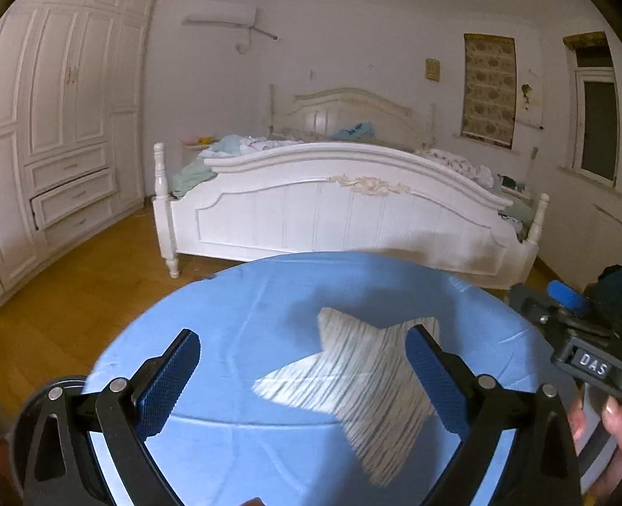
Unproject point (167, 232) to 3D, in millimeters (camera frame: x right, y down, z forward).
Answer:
(-705, -104, 1125)

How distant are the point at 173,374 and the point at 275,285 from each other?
0.860ft

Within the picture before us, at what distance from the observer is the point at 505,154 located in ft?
6.69

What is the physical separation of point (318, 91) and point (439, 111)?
1.45m

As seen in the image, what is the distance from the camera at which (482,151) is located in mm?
2259

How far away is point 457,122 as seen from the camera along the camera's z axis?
237.0 cm

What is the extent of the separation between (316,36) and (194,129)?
1799 millimetres

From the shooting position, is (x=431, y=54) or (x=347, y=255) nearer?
(x=347, y=255)

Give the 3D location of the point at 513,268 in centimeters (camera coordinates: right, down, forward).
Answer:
(107.7, 7.7, 105.5)

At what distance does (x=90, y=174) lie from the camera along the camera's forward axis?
1.45m

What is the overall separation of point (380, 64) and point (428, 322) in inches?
123.17

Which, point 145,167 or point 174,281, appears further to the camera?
point 145,167

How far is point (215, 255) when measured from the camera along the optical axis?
1.21 m

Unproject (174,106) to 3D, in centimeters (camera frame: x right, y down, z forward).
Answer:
(-141.6, -154.9, 211.6)

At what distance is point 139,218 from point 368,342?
240.7 cm

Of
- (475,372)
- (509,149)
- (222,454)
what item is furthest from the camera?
(509,149)

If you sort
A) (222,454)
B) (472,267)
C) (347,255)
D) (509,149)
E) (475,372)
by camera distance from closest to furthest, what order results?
(222,454), (475,372), (347,255), (472,267), (509,149)

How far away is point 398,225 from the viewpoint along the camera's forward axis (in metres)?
1.04

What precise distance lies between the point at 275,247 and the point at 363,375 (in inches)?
37.97

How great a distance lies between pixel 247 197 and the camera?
41.29 inches

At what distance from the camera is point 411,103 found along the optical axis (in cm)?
249.4

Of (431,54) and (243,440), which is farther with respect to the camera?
(431,54)

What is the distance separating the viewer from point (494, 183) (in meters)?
1.21
